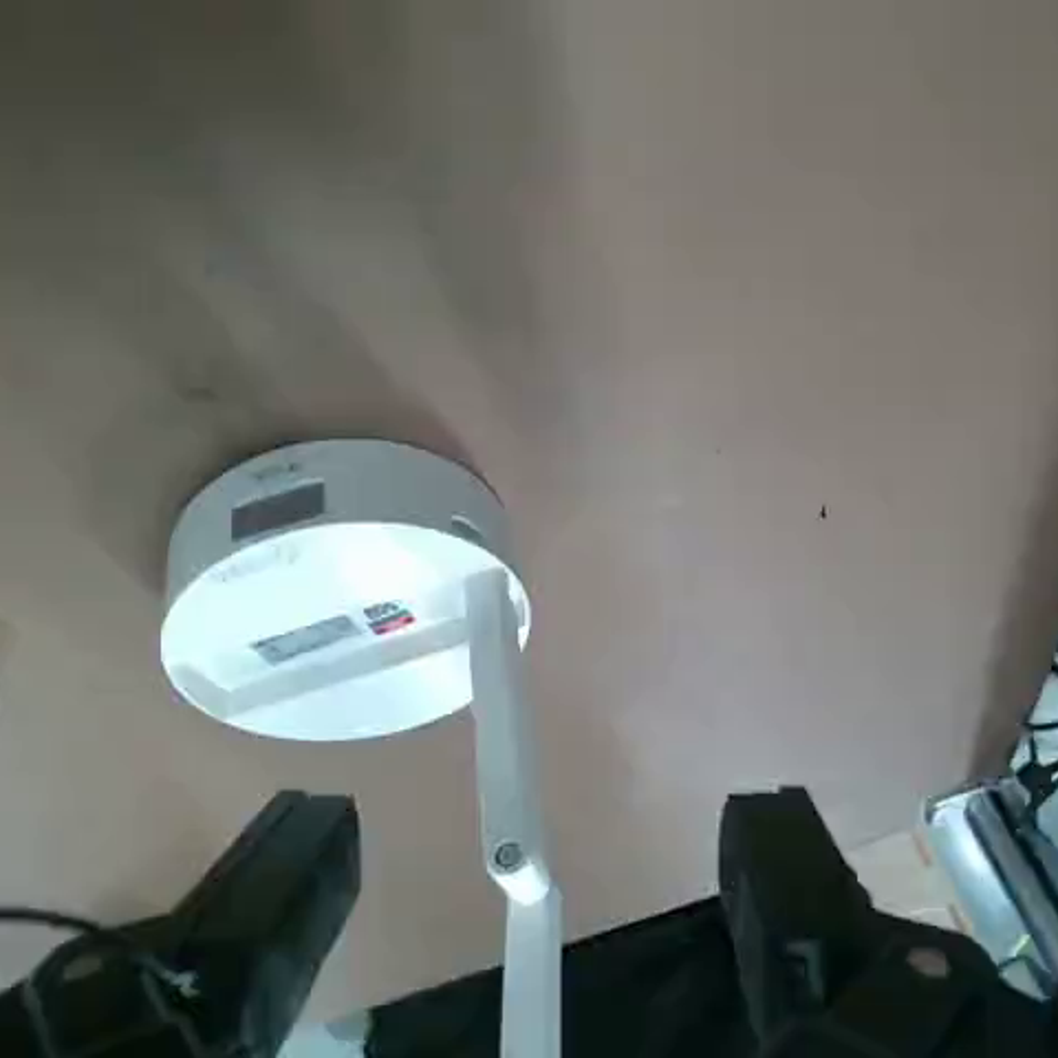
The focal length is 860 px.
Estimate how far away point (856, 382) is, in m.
0.302
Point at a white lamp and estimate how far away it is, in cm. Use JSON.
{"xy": [351, 600], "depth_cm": 26.5}
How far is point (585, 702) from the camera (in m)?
0.414
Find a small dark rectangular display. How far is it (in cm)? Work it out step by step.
Pixel: (263, 516)
Edge pixels: (232, 525), (323, 496)
Span in the image = √((323 - 232)² + (525 - 496)²) = 96 px
Physical span ≈ 2.7 cm
Depth = focal length · physical span / span in the image = 860 · 2.7 / 96 = 24.2 cm
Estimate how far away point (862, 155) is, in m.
0.236
